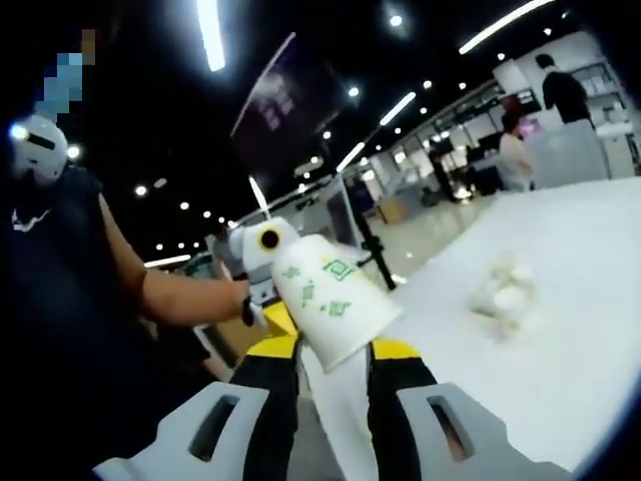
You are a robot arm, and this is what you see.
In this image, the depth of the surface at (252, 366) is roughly 0.08 meters.
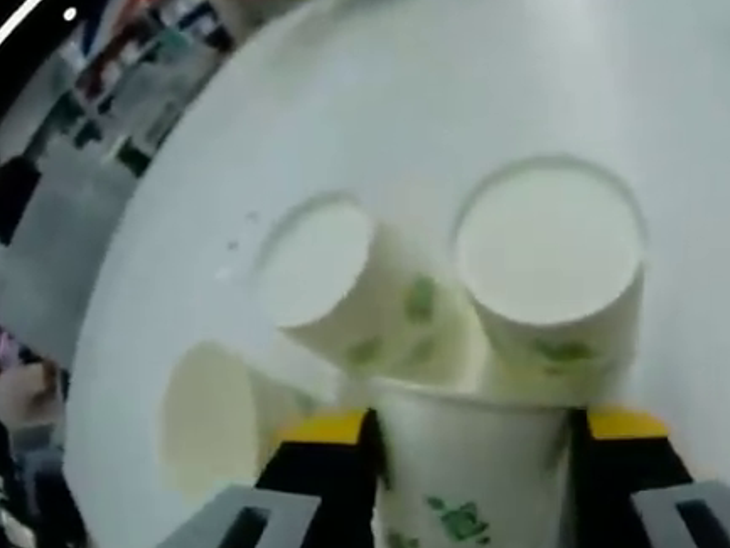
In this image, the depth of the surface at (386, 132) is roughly 0.28 meters.
